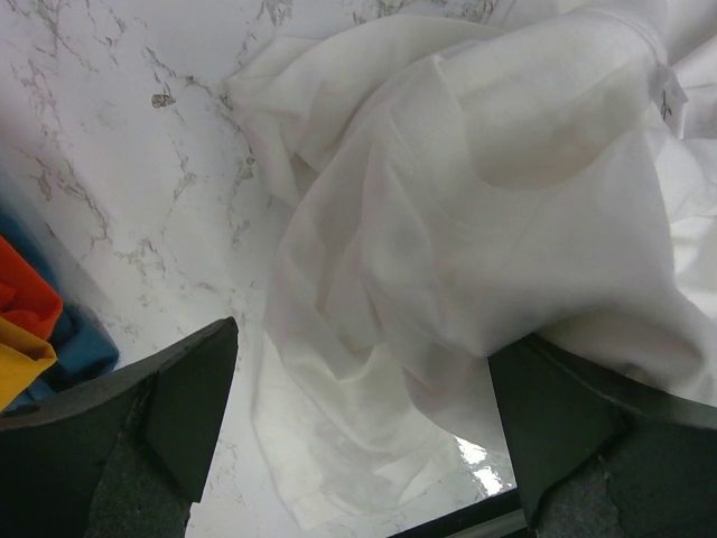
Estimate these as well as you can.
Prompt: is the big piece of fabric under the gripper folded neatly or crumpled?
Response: it's crumpled up in a loose heap.

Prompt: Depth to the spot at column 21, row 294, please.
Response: 193mm.

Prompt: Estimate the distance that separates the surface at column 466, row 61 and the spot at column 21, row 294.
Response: 207mm or so.

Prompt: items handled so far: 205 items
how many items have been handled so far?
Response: 205 items

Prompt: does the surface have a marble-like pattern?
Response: yes, it's pale with grey veins running through it.

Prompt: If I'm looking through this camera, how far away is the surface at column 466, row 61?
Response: 130mm from the camera.

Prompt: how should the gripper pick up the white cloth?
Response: pinch a raised fold and lift gently

